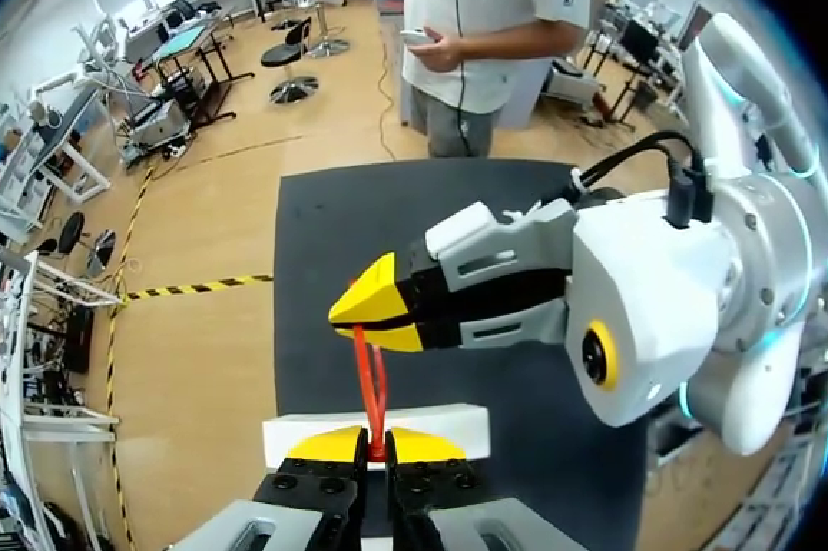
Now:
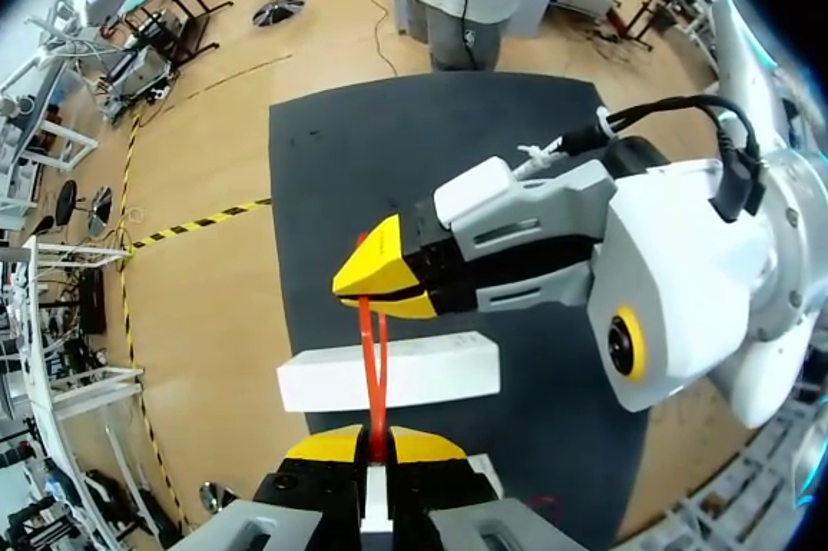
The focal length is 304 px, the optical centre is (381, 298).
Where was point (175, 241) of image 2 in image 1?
[169, 300]
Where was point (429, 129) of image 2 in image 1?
[425, 210]
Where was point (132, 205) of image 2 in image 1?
[133, 255]
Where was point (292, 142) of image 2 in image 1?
[299, 212]
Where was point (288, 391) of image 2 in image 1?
[272, 444]
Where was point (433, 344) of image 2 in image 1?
[423, 411]
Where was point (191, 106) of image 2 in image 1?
[202, 171]
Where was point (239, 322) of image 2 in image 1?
[223, 392]
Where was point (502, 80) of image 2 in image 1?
[493, 165]
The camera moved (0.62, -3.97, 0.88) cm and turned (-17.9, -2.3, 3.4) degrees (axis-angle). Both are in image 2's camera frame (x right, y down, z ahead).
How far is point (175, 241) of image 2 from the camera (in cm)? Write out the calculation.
Match in image 1: (169, 300)
Lens distortion: too large to triangulate
Depth by eye ≈ 133.0 cm
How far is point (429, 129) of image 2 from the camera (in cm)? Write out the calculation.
Match in image 1: (425, 210)
Lens distortion: too large to triangulate
Depth by eye ≈ 44.9 cm
